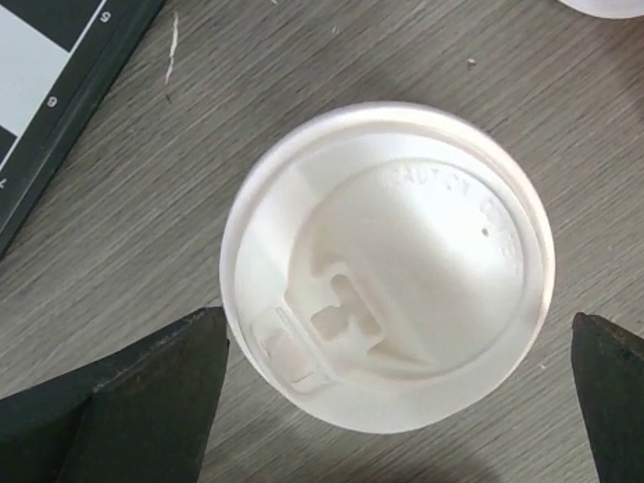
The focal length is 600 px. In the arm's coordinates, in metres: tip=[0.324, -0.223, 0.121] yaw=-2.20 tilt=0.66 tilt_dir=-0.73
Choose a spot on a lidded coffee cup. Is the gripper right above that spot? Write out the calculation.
Lidded coffee cup: at (386, 268)
Going straight down, the gripper lands at: (397, 321)
Offset right in the image: about -0.003 m
Offset up in the image: about 0.014 m
Image right, in the arm's axes = (cos(yaw), sin(yaw)) = (cos(-2.20), sin(-2.20)) = (-0.589, -0.808)
Image up, in the arm's axes = (-sin(yaw), cos(yaw)) = (0.808, -0.589)
Move = offset right * image right + offset up * image up = -0.003 * (-0.589, -0.808) + 0.014 * (0.808, -0.589) = (0.013, -0.006) m
Goal = tip + move = (0.324, -0.223) + (0.013, -0.006) = (0.337, -0.229) m
Distance to move = sqrt(0.013^2 + (-0.006)^2) = 0.014 m
Lined up (within 0.02 m)? 0.014 < 0.02, so yes
